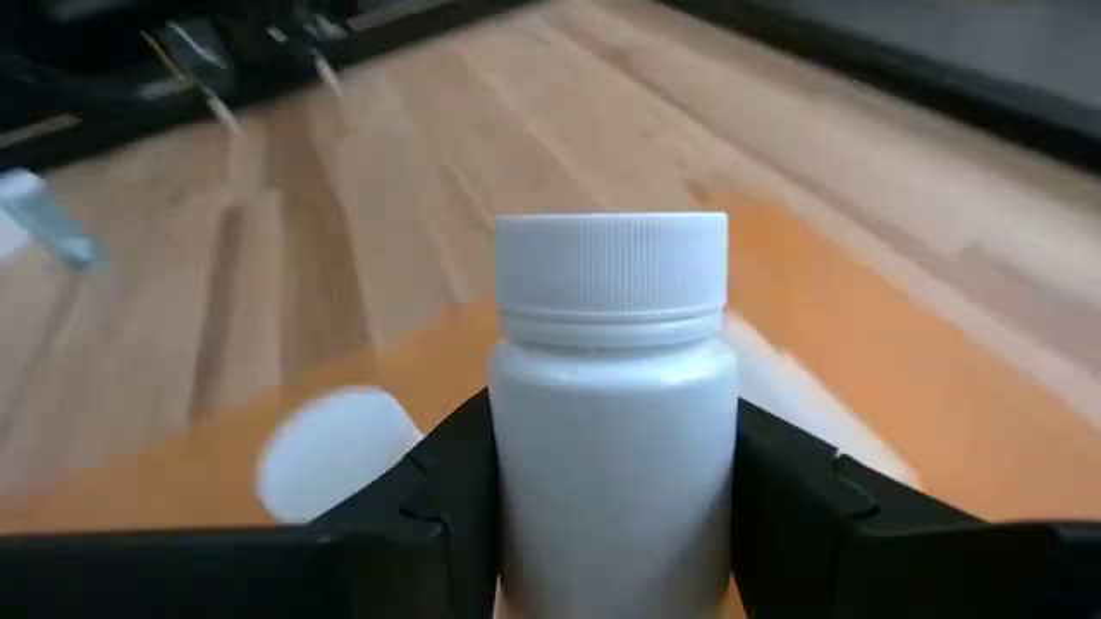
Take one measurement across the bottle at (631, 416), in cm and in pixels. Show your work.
True size ≈ 3.3 cm
Edge pixels: (494, 416), (735, 416)
Size in the image = 735 - 494 = 241 px
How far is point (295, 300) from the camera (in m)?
0.291
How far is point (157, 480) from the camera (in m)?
0.220
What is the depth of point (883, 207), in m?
0.252
